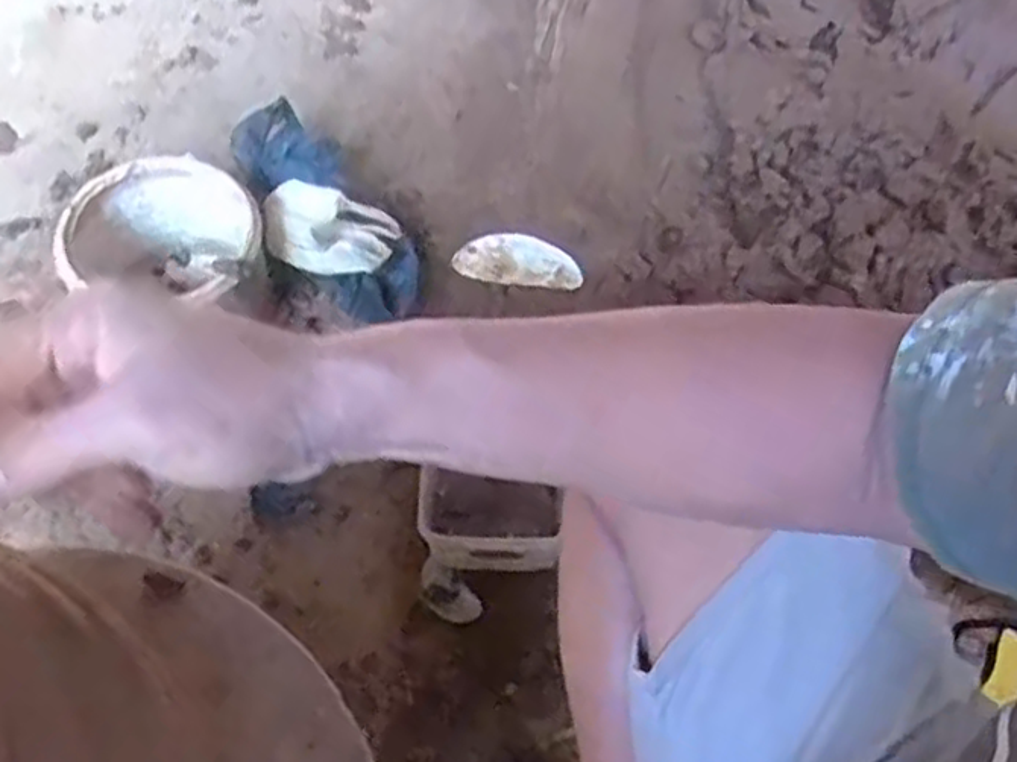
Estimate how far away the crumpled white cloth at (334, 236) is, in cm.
92.2
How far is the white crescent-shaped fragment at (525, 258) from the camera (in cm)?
102.0
